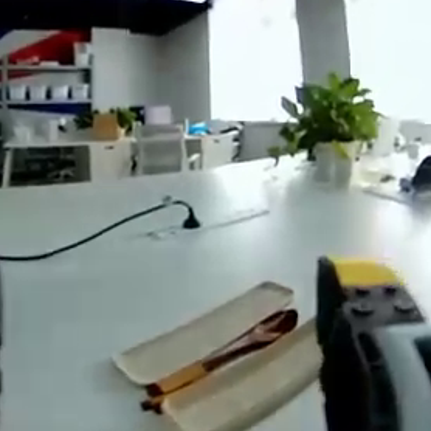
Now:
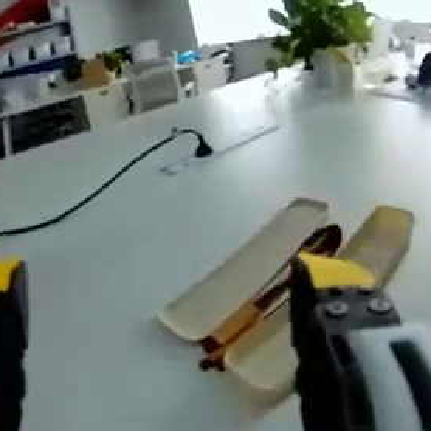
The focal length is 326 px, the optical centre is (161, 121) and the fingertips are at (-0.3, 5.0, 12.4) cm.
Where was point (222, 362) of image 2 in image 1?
[160, 407]
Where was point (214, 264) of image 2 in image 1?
[174, 326]
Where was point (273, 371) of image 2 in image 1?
[210, 419]
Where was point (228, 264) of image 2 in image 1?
[186, 328]
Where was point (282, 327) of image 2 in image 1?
[224, 387]
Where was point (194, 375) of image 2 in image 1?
[134, 414]
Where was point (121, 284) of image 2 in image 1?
[87, 326]
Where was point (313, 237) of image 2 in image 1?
[271, 318]
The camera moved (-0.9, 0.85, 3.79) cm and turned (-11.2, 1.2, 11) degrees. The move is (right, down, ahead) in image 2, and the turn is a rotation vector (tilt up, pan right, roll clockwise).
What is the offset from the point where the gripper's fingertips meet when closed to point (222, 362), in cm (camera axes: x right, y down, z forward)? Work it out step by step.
Same point in image 1: (160, 407)
Lens distortion: too large to triangulate
Depth: about 18.8 cm
Right of the camera: about 4.5 cm
Down from the camera: about 17.8 cm
From the fingertips = (right, down, depth) - fingertips = (4.5, 17.8, 18.8) - (-0.3, 5.0, 12.4) = (4.8, 12.8, 6.4) cm
If I closed now, would that point be between the fingertips? no
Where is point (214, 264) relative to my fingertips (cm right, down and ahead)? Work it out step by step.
Same point in image 1: (174, 326)
Lens distortion: too large to triangulate
Depth: about 31.2 cm
Right of the camera: about 5.5 cm
Down from the camera: about 14.8 cm
From the fingertips = (right, down, depth) - fingertips = (5.5, 14.8, 31.2) - (-0.3, 5.0, 12.4) = (5.8, 9.8, 18.8) cm
If I closed now, would that point be between the fingertips? no
